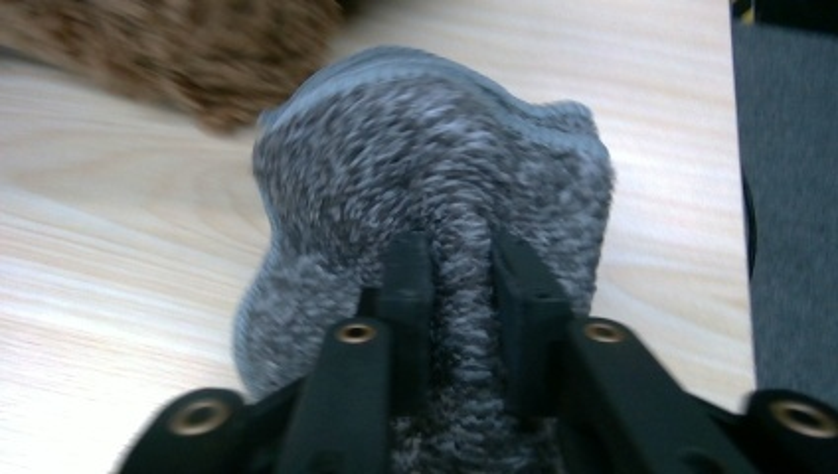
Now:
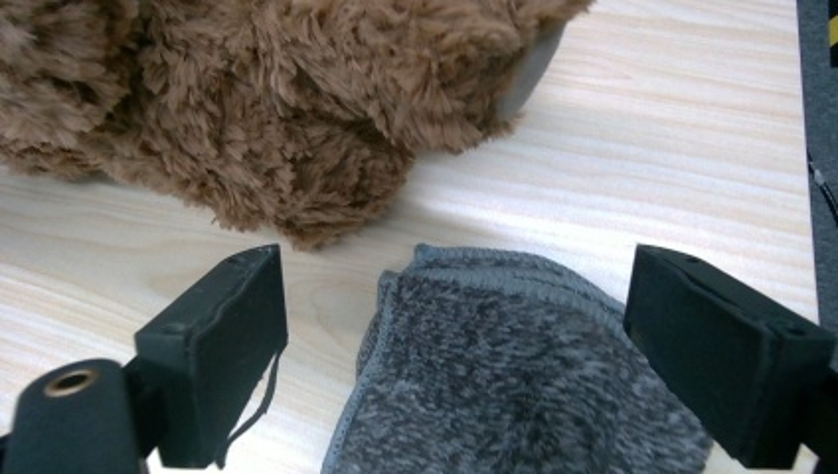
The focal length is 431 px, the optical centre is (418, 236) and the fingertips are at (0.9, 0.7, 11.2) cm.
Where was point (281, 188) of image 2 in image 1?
[173, 21]
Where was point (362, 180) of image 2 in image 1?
[277, 25]
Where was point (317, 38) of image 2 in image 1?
out of view
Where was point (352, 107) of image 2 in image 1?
out of view
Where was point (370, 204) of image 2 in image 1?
[289, 64]
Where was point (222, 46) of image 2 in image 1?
out of view
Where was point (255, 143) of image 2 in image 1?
out of view
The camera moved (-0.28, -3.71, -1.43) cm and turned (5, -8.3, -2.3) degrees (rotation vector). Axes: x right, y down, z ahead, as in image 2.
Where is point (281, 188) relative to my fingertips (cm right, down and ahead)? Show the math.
In image 1: (173, 21)
Lens distortion: small
Corrected for the turn = (173, 21) rotated by (-5, 8.3, 2.3) degrees = (264, 71)
Parallax in y = 71 - 188 = -117 px
Pixels from centre = 71 - 236 = -165 px
Depth = (focal length * move down - pixels from centre * move ahead) / parallax = (431 * (-3.71) - (-165) * (-1.43)) / (-117) = (-1599.01 - 235.95) / (-117) = -1834.96 / (-117) = 15.7 cm
Right of the camera = (x - centre x) * depth / focal length = (281 - 418) * 15.7 / 431 = -5.0 cm
Down from the camera = (y - centre y) * depth / focal length = (188 - 236) * 15.7 / 431 = -1.7 cm
From the fingertips = (right, down, depth) - fingertips = (-5.0, -1.7, 15.7) - (0.9, 0.7, 11.2) = (-5.9, -2.4, 4.5) cm
Would closing now pinch that exact spot? no
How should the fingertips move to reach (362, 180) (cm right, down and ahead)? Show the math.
In image 1: (277, 25)
Lens distortion: small
Corrected for the turn = (277, 25) rotated by (-5, 8.3, 2.3) degrees = (354, 72)
Parallax in y = 72 - 180 = -108 px
Pixels from centre = 72 - 236 = -164 px
Depth = (focal length * move down - pixels from centre * move ahead) / parallax = (431 * (-3.71) - (-164) * (-1.43)) / (-108) = (-1599.01 - 234.52) / (-108) = -1833.53 / (-108) = 17.0 cm
Right of the camera = (x - centre x) * depth / focal length = (362 - 418) * 17.0 / 431 = -2.2 cm
Down from the camera = (y - centre y) * depth / focal length = (180 - 236) * 17.0 / 431 = -2.2 cm
From the fingertips = (right, down, depth) - fingertips = (-2.2, -2.2, 17.0) - (0.9, 0.7, 11.2) = (-3.1, -2.9, 5.8) cm
Would closing now pinch that exact spot? no
